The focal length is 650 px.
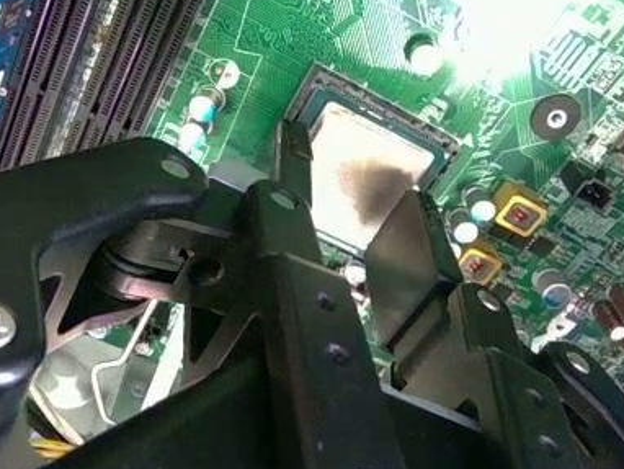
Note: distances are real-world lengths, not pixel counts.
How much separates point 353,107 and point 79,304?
0.08 m

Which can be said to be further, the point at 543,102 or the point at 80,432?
the point at 80,432

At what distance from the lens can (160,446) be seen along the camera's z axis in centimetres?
6.5

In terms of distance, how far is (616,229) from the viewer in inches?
7.04

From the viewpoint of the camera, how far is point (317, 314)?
0.09 m

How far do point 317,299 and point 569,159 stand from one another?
0.348ft

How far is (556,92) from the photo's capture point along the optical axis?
0.16 m

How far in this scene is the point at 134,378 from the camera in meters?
0.20

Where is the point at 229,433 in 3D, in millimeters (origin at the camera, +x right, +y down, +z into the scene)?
(-9, 22, 70)

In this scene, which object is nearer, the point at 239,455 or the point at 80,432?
the point at 239,455

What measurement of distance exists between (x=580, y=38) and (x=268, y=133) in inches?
3.03

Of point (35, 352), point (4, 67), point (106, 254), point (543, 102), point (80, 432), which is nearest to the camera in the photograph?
point (35, 352)

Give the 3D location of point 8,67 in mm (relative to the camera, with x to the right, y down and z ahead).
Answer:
(-67, -37, 140)

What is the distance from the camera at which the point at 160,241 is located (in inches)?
4.07

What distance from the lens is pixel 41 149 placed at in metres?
0.16

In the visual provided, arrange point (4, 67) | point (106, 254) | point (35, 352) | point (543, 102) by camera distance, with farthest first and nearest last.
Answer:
point (543, 102) > point (4, 67) > point (106, 254) > point (35, 352)

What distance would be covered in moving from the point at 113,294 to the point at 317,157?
7.1cm

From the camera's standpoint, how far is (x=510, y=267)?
0.18 meters

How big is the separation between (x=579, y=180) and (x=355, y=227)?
0.196ft

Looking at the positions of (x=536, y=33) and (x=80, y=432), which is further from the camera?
(x=80, y=432)

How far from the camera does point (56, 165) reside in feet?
0.31

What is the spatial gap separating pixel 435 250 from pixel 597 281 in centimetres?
7.9

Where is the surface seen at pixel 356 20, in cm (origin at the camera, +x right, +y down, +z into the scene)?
(1.0, -4.9, 14.8)
